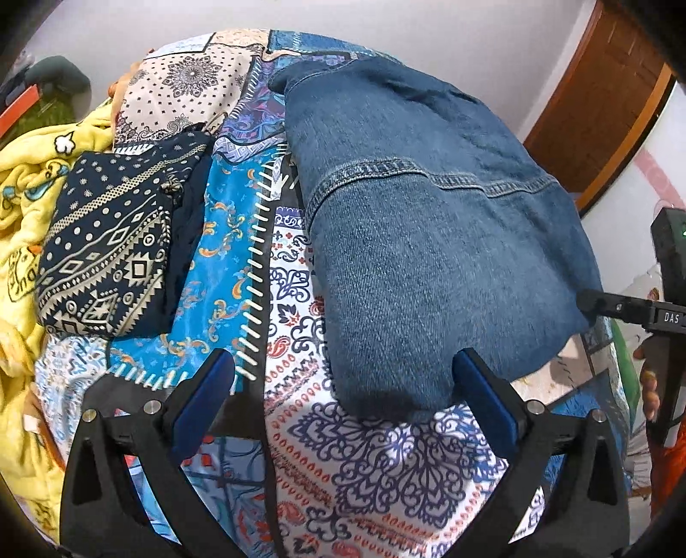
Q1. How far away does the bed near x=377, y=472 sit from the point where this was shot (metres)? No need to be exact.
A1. 0.11 m

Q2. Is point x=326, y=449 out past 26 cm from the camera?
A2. no

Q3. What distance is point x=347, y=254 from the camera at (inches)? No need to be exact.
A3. 5 in

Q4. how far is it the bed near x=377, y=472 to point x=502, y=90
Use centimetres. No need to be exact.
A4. 211 cm

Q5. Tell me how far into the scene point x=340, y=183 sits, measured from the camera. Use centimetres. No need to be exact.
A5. 13 cm

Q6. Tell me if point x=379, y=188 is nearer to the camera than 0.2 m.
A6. yes

